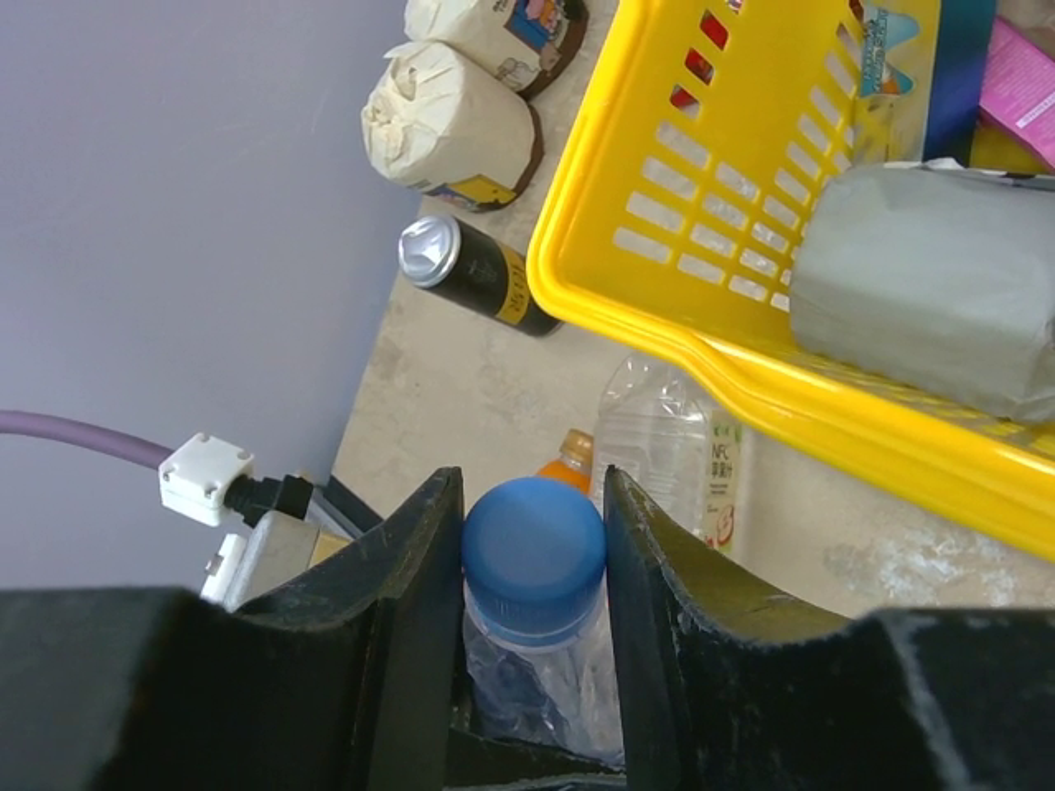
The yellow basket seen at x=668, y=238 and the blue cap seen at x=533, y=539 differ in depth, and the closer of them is the blue cap.
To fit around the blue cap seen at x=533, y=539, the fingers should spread 2.8 centimeters.
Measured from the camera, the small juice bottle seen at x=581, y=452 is 48.3 centimeters away.
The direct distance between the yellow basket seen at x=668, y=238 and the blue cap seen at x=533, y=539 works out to 20.6 centimeters.
